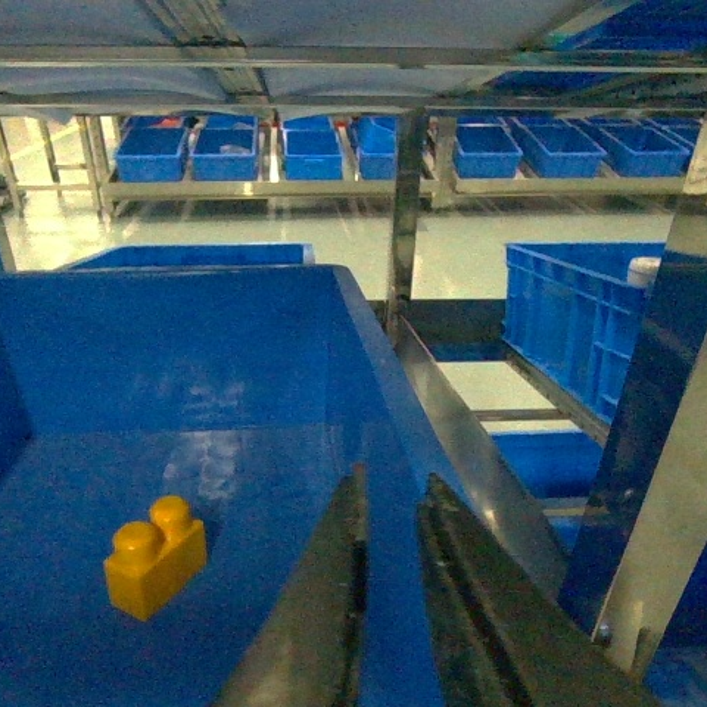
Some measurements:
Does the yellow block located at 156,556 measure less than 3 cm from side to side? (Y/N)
N
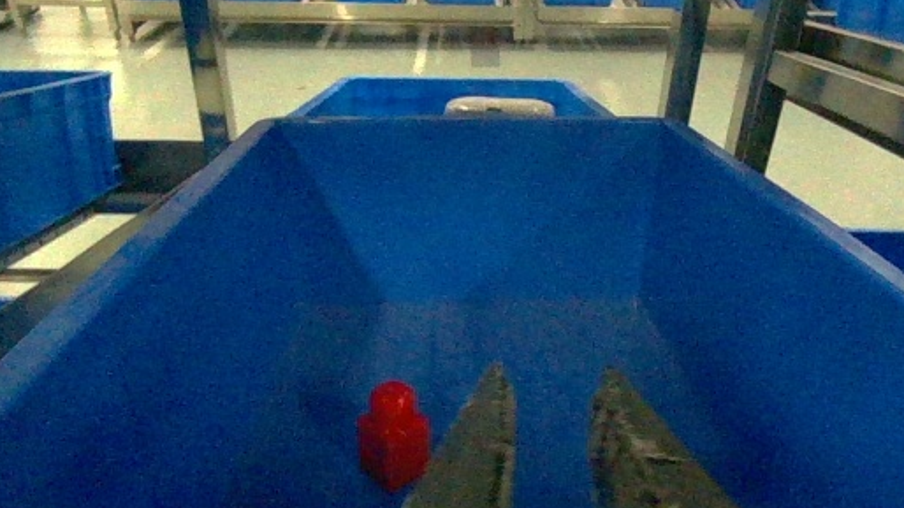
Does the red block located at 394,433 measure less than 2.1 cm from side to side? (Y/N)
N
